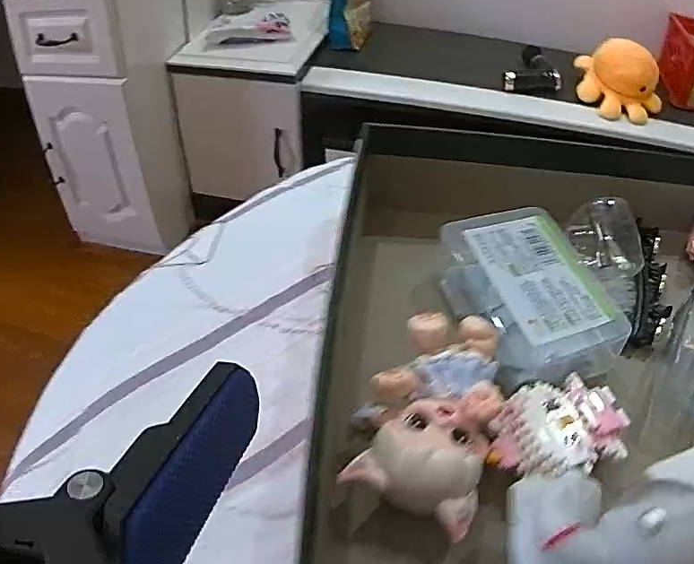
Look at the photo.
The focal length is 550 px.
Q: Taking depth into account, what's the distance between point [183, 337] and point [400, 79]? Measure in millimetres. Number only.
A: 924
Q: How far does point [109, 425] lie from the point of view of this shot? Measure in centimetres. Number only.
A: 22.3
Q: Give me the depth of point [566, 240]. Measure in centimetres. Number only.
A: 24.8
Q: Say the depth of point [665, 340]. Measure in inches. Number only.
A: 9.5
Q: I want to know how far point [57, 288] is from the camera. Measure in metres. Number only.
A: 1.221
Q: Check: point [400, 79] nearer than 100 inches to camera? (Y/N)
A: Y
